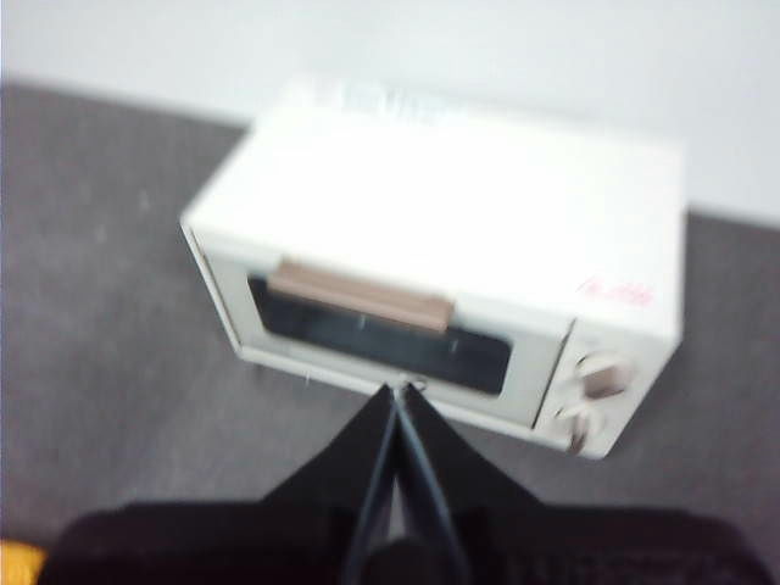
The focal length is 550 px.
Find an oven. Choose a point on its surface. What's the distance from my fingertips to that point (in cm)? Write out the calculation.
Where the fingertips would meet: pixel (399, 396), depth ≈ 13.4 cm
Oven: pixel (463, 207), depth ≈ 42.0 cm
Forward = object depth - fingertip depth = 42.0 - 13.4 = 28.6 cm
Right of the fingertips ≈ 4.9 cm
Down from the fingertips ≈ -8.9 cm
Straight-line distance = √(forward² + right² + down²) = √(28.6² + 4.9² + (-8.9)²) = 30.4 cm
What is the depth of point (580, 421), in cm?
43.5
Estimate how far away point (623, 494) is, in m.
0.485
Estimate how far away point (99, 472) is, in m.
0.497
